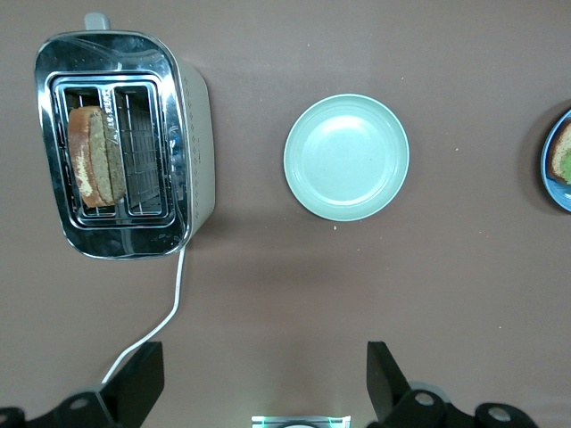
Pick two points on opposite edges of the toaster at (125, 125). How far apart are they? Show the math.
True span ≈ 24.4 cm
Edges: (116, 31), (139, 258)
Span in pixels = sqrt((139 - 116)^2 + (258 - 31)^2) = 228 px
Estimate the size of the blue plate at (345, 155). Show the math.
True span ≈ 19.8 cm
Edges: (346, 94), (346, 220)
Span in pixels = 220 - 94 = 126 px
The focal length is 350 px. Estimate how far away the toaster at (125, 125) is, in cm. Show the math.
Distance = focal length * true span / span in pixels = 350 * 24.4 / 228 = 37.5 cm
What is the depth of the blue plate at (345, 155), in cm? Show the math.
Distance = focal length * true span / span in pixels = 350 * 19.8 / 126 = 55.0 cm
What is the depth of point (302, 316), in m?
0.632
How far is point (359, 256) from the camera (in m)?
0.609
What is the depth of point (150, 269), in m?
0.602
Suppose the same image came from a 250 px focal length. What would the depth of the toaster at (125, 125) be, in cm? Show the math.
Distance = focal length * true span / span in pixels = 250 * 24.4 / 228 = 26.8 cm
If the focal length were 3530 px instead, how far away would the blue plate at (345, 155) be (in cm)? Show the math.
Distance = focal length * true span / span in pixels = 3530 * 19.8 / 126 = 554.7 cm
